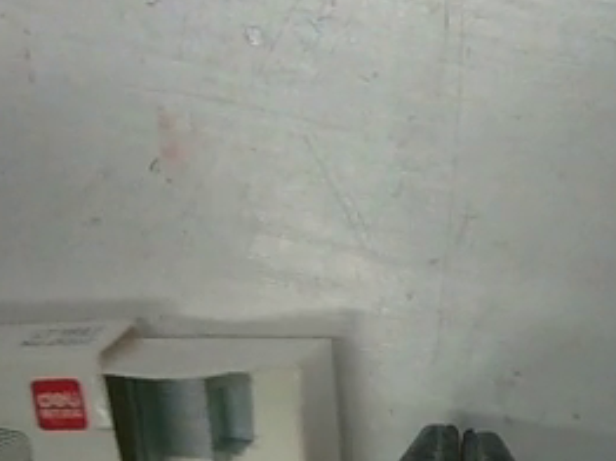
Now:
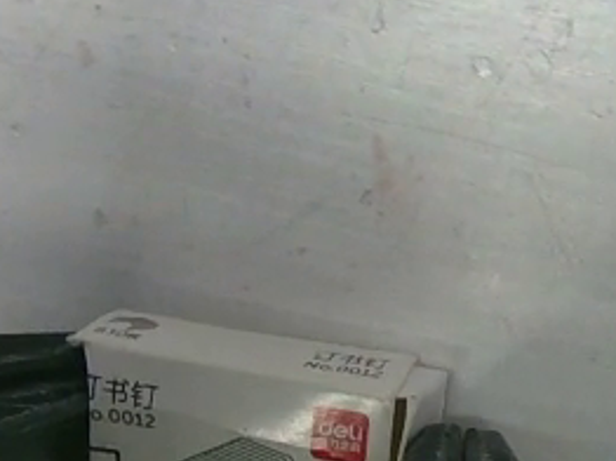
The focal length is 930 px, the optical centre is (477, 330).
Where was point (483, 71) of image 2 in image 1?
[255, 40]
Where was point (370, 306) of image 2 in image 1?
[166, 271]
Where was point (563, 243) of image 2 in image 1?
[342, 201]
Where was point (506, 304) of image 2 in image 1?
[295, 262]
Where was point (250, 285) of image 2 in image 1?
[48, 257]
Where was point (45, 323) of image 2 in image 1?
out of view
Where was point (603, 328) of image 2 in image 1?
[385, 280]
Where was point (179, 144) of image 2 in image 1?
out of view
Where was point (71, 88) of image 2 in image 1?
out of view
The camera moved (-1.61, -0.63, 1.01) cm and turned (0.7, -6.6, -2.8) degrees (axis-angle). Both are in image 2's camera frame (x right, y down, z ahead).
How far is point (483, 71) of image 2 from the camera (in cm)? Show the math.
Match in image 1: (255, 40)
Lens distortion: small
Corrected for the turn = (255, 40) rotated by (-0.7, 6.6, 2.8) degrees = (380, 50)
Disparity in x = 380 - 483 = -103 px
Pixels from centre = 380 - 477 = -97 px
Depth = (focal length · move right - pixels from centre · move ahead) / disparity = (930 · (-1.61) - (-97) · 1.01) / (-103) = (-1497.3 - (-97.97)) / (-103) = -1399.33 / (-103) = 13.6 cm
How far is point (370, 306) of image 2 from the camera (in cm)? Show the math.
Match in image 1: (166, 271)
Lens distortion: small
Corrected for the turn = (166, 271) rotated by (-0.7, 6.6, 2.8) degrees = (284, 272)
Disparity in x = 284 - 370 = -86 px
Pixels from centre = 284 - 477 = -193 px
Depth = (focal length · move right - pixels from centre · move ahead) / disparity = (930 · (-1.61) - (-193) · 1.01) / (-86) = (-1497.3 - (-194.93)) / (-86) = -1302.37 / (-86) = 15.1 cm
